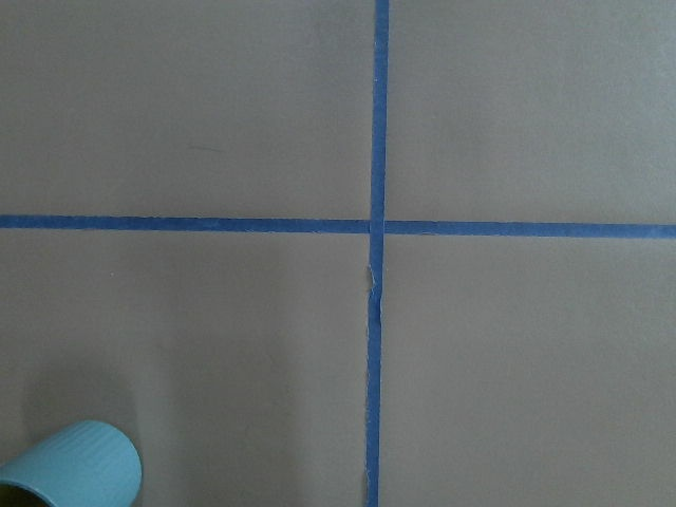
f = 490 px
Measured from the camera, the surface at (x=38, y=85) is 358 millimetres away.
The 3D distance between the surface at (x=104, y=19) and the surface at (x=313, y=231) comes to 218 millimetres.
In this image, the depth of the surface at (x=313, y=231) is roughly 357 millimetres.
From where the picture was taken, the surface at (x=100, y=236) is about 359 millimetres away.
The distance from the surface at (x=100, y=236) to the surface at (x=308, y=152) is 165 millimetres.
